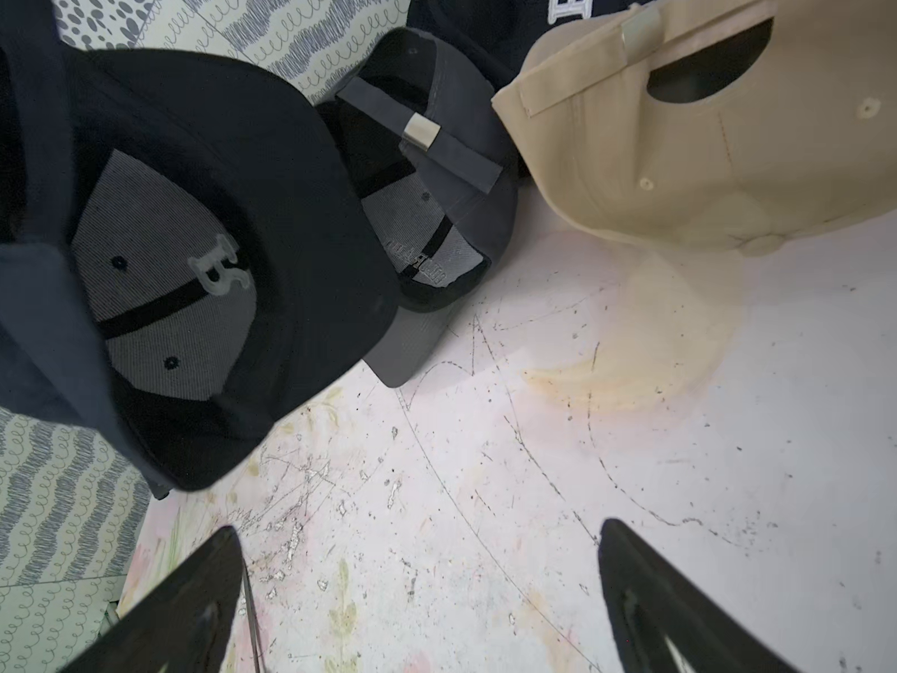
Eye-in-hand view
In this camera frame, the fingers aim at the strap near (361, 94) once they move up.
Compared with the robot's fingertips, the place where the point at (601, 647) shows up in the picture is lower.
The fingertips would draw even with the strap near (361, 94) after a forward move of 233 millimetres.
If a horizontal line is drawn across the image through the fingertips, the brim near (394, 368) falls above it.
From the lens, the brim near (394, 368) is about 344 millimetres away.
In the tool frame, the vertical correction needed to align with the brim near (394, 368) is 95 millimetres down.
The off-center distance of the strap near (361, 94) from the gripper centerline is 39 millimetres left.
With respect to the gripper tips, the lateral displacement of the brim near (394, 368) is 20 millimetres left.
